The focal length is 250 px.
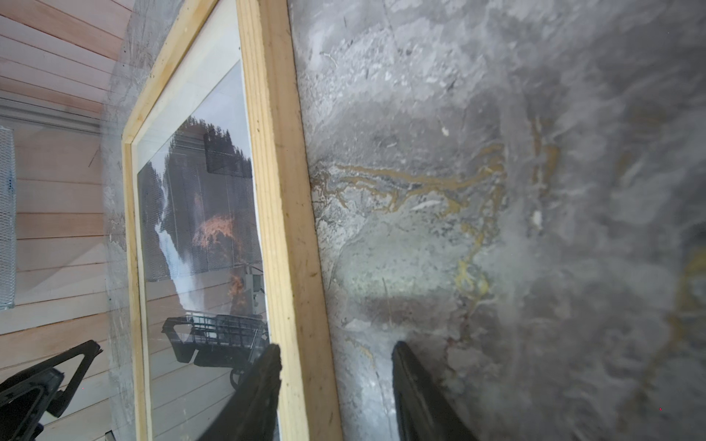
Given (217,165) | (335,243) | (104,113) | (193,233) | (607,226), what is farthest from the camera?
(104,113)

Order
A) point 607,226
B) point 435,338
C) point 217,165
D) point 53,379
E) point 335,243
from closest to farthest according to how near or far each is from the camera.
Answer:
point 607,226, point 435,338, point 335,243, point 217,165, point 53,379

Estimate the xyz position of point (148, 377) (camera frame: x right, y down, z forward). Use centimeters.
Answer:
(-22.4, 18.2, 29.6)

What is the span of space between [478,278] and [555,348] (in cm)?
2.4

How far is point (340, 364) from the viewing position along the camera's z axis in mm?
116

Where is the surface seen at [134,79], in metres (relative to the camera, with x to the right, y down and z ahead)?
(-0.302, -0.192, 0.370)

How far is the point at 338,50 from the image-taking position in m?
0.116

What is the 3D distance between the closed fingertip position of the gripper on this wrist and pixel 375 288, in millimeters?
30

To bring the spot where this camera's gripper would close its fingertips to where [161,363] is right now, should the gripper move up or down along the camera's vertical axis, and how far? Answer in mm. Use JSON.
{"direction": "down", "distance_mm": 100}

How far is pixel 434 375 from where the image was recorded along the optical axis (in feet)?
0.290

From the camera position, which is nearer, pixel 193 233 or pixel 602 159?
pixel 602 159

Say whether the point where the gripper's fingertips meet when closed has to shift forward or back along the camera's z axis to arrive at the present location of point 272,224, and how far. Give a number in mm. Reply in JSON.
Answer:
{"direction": "forward", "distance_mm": 23}

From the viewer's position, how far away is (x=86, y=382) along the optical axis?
60.1 cm

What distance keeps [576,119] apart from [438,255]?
0.051 metres

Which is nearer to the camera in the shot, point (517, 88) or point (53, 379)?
point (517, 88)

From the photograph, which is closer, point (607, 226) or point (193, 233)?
point (607, 226)

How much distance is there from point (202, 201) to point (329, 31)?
15.0cm

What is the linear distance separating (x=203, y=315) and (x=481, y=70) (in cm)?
23.0

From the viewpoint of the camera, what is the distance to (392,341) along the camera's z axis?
0.099 metres

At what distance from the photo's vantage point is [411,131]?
9.3cm

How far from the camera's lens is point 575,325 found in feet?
0.212

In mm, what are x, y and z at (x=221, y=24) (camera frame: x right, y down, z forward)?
(-81, -128, 175)

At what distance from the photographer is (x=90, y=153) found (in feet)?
2.131

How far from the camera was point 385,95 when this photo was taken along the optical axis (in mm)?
100

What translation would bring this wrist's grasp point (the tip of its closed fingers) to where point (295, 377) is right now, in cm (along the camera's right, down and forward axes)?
(-1.7, 1.5, 1.3)

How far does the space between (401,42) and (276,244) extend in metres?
0.095

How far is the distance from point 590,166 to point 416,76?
0.192 feet
